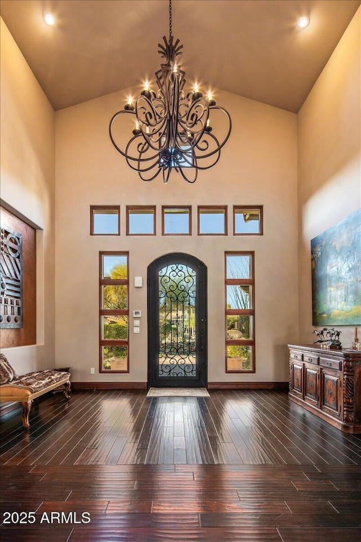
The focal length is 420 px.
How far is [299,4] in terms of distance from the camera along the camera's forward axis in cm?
561

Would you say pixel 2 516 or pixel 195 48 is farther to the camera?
pixel 195 48

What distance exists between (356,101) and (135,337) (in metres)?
5.34

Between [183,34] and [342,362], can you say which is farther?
[183,34]

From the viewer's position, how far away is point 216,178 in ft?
27.0

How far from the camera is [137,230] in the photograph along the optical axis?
8.23 meters

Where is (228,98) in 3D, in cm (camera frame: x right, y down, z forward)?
(96, -345, 836)

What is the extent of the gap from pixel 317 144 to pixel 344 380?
13.4 feet

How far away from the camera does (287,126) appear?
8.36 meters

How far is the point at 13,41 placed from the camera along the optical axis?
20.1 ft

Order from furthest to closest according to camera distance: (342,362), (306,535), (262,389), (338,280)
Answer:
(262,389) > (338,280) > (342,362) > (306,535)

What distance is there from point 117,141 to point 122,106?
2.24ft

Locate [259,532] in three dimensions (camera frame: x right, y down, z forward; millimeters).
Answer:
(503, 1666, 2664)

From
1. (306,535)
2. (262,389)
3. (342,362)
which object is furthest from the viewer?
(262,389)

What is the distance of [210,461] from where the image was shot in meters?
3.90

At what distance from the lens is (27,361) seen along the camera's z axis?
663 centimetres

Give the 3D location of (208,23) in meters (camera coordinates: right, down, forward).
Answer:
(0.43, -3.74, 6.32)

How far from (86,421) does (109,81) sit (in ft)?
19.6

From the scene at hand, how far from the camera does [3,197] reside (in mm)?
5629

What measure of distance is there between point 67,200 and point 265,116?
4.28 metres

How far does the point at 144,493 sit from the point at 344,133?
5.32 meters

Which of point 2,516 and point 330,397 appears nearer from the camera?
point 2,516

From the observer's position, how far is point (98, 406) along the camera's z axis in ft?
21.0
